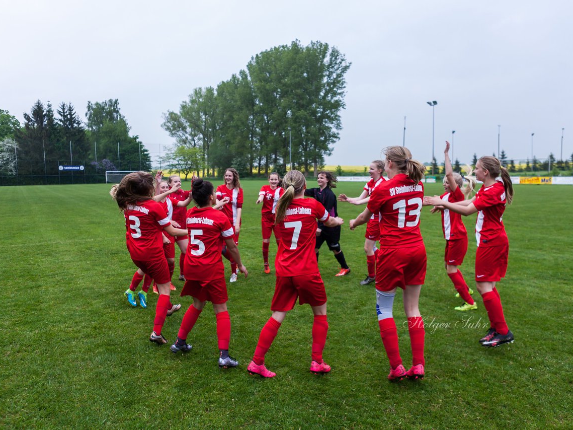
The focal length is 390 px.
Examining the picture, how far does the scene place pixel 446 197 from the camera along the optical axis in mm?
5689

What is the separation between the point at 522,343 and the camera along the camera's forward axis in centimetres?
458

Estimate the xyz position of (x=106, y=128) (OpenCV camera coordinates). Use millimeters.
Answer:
(-36246, -17536, 77483)

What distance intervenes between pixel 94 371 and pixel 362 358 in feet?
9.25

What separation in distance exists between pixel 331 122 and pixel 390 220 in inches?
2460

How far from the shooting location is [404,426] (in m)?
3.12

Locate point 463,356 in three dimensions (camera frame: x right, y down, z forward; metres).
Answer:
(1.98, 1.57, 4.32)

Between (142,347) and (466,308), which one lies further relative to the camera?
(466,308)

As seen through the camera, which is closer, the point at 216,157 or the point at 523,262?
the point at 523,262

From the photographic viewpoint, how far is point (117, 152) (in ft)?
203

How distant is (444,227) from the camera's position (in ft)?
19.2

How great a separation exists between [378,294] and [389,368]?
865 millimetres

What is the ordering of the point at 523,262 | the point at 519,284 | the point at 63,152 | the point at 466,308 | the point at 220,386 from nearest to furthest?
the point at 220,386 → the point at 466,308 → the point at 519,284 → the point at 523,262 → the point at 63,152

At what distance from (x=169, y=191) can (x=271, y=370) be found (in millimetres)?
2856

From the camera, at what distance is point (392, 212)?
3771mm

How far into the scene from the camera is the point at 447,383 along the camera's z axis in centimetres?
375

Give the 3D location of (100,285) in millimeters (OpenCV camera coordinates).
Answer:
(-3350, 1270, 6910)

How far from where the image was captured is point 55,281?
278 inches

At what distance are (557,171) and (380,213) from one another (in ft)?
224

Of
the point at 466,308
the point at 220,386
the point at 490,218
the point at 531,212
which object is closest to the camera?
the point at 220,386

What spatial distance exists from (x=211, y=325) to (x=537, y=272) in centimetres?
655

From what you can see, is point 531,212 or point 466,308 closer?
point 466,308

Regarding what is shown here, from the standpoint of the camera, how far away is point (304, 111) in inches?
2385
